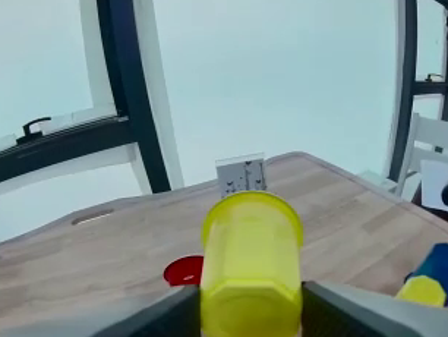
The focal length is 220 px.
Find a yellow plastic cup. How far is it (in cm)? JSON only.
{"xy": [254, 233], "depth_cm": 10.9}
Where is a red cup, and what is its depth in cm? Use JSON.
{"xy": [185, 270], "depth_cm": 27.2}
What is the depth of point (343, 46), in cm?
104.5
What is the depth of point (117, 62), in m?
0.627
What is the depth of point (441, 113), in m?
1.694
